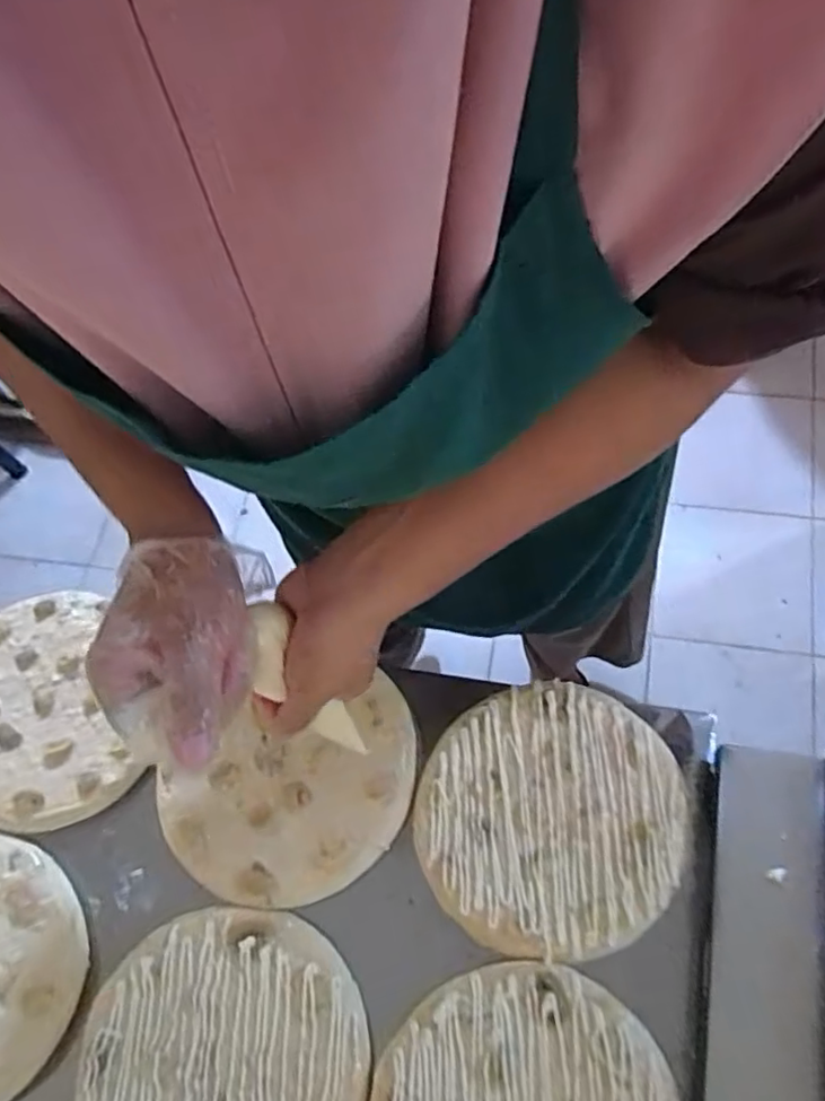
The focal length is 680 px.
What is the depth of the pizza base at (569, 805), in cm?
51.2
